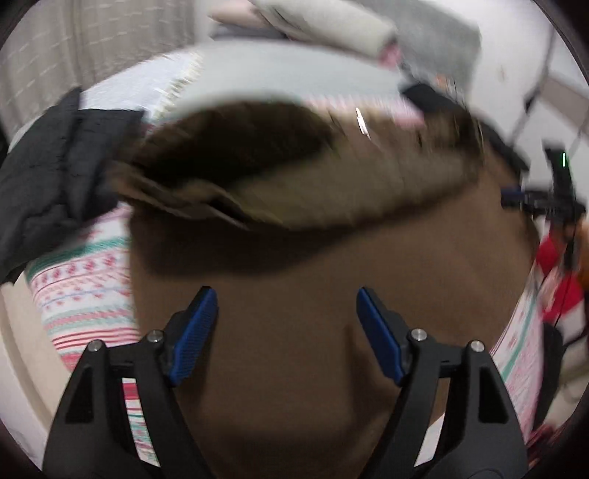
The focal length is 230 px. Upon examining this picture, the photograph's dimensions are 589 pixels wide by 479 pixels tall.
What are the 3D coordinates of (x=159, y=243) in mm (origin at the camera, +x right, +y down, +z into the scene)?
(-105, 5, 168)

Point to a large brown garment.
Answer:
[302,331]

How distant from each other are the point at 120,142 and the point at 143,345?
30.3cm

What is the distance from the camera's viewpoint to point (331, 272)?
17.0cm

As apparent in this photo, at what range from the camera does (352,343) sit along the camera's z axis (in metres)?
0.143

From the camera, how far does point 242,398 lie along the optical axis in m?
0.115

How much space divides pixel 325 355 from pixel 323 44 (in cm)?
144.2

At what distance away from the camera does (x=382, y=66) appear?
0.889m

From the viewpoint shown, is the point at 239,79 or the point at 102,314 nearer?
the point at 102,314

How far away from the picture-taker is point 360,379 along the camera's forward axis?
0.128 m

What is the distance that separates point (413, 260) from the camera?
184mm

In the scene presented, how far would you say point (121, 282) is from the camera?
16.3cm

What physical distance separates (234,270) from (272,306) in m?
0.038

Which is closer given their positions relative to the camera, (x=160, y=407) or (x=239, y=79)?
(x=160, y=407)

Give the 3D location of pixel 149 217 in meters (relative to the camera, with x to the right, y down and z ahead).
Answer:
(-0.126, -0.018, 0.180)

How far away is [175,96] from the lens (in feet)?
1.366

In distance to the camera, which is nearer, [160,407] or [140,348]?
[160,407]

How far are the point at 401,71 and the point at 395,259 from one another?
1370 mm
